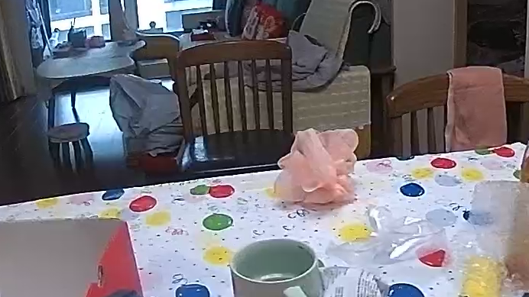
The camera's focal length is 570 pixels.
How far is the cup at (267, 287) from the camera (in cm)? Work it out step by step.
True size ~ 8.7 cm
Opposite edges: (233, 289), (323, 285)
Apparent size = sqrt((323 - 233)**2 + (289 - 285)**2) = 90 px
Distance = focal length * true size / apparent size = 570 * 8.7 / 90 = 55.1 cm
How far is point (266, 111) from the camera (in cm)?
223.8
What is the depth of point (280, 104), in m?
2.22
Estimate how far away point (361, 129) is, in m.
2.42
